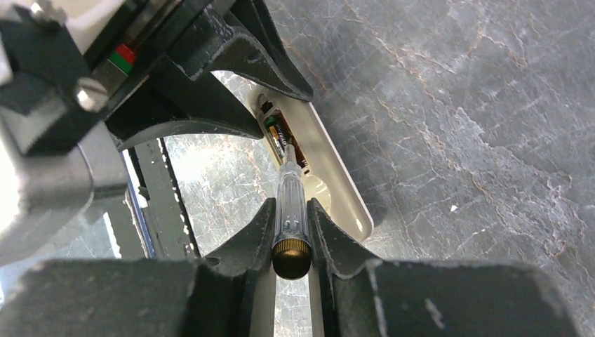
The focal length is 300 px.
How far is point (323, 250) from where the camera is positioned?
8.4cm

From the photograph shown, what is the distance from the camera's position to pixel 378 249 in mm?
211

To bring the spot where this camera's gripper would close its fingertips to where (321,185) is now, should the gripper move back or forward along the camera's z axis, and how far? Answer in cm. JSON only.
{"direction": "forward", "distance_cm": 5.3}

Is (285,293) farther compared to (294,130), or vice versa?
(285,293)

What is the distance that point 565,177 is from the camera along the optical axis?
0.161m

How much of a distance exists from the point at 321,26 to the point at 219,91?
0.284 ft

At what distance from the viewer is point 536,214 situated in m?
0.168

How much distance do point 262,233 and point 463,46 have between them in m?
0.164

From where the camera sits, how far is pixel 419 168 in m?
0.194

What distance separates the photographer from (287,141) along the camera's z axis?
20.9cm

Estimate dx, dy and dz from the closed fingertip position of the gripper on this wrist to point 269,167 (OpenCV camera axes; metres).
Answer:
(-0.020, -0.018, 0.096)

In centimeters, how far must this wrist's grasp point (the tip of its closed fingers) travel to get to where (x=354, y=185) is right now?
6.6

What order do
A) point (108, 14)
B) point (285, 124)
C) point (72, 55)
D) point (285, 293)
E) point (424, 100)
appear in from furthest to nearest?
1. point (285, 293)
2. point (285, 124)
3. point (424, 100)
4. point (108, 14)
5. point (72, 55)

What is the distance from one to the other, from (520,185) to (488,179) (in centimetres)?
1.6

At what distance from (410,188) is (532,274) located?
171 millimetres

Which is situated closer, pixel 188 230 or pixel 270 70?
pixel 270 70

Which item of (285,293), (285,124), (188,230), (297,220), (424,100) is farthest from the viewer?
(188,230)

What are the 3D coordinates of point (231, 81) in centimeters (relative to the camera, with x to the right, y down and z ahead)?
(-5.5, -7.4, 25.6)

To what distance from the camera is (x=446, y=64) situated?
18.2cm

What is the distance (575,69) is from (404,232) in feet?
0.415

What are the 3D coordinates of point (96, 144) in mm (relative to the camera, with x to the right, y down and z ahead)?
(-43, -5, 64)

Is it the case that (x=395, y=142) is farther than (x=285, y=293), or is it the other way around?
(x=285, y=293)

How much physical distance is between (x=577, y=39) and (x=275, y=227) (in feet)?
0.591

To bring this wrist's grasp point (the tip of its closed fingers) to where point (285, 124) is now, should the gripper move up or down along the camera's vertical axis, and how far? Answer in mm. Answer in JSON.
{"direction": "up", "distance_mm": 48}

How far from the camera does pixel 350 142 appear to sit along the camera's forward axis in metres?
0.213

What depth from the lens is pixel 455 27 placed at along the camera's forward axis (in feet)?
0.583

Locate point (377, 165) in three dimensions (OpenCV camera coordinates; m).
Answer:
(0.056, -0.003, 0.206)
